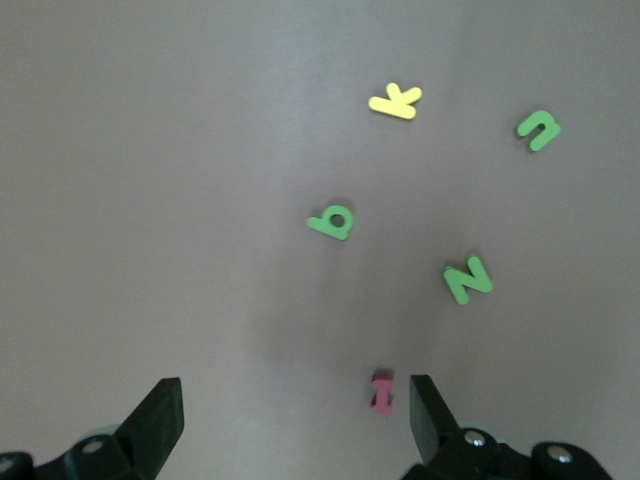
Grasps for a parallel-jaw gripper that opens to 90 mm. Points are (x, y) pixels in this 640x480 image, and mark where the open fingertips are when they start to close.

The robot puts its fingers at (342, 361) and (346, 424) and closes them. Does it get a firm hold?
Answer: No

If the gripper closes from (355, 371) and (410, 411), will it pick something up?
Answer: No

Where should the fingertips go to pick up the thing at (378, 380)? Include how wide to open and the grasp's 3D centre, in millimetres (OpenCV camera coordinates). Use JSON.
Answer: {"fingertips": [[373, 424], [388, 357]], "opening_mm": 65, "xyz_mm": [50, 128, 328]}

